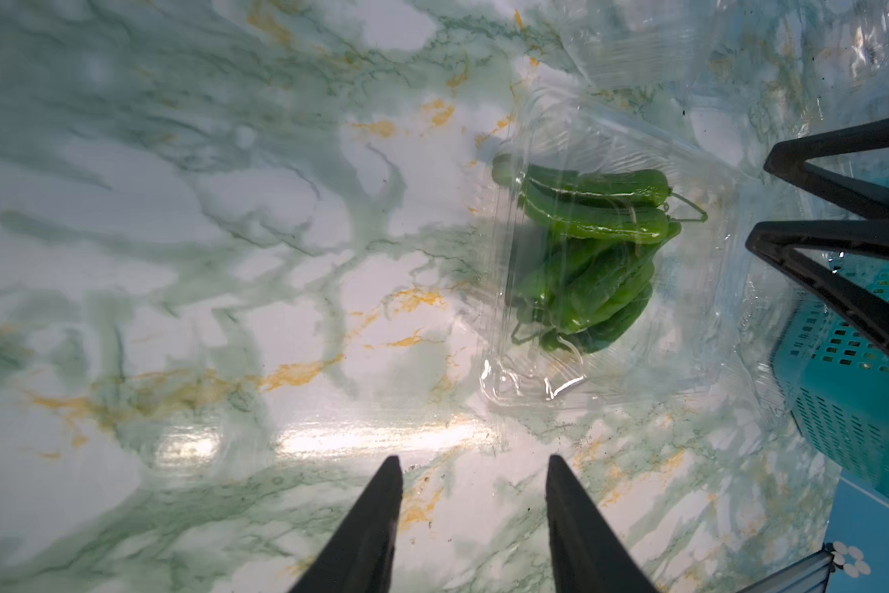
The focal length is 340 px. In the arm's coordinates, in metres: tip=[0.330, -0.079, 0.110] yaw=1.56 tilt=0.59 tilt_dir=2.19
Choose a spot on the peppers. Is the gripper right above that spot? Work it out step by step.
Peppers: at (591, 244)
Where the gripper would land: (378, 360)
Error right in the picture ≈ 0.112 m
Error up in the picture ≈ 0.057 m
Picture right, in the arm's axes = (cos(yaw), sin(yaw)) = (cos(1.56), sin(1.56)) = (0.011, 1.000)
Picture up, in the arm's axes = (-sin(yaw), cos(yaw)) = (-1.000, 0.011)
Move = error right × picture right + error up × picture up = 0.112 × (0.011, 1.000) + 0.057 × (-1.000, 0.011) = (-0.056, 0.113) m
New position = tip + move = (0.330, -0.079) + (-0.056, 0.113) = (0.274, 0.034) m
Distance to move = √((-0.056)² + 0.113²) = 0.126 m
Lined up (within 0.02 m)? 0.126 ≥ 0.02, so no
